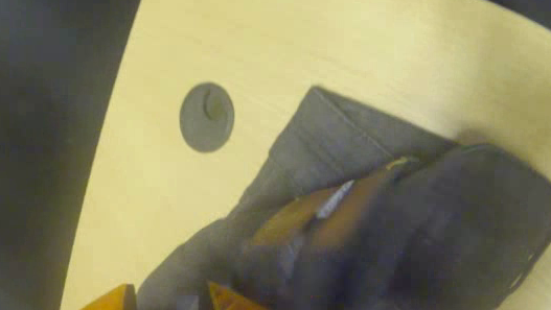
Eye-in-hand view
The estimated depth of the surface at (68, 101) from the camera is 51 cm.
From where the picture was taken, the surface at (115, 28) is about 50 cm away.
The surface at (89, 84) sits 52 cm from the camera.
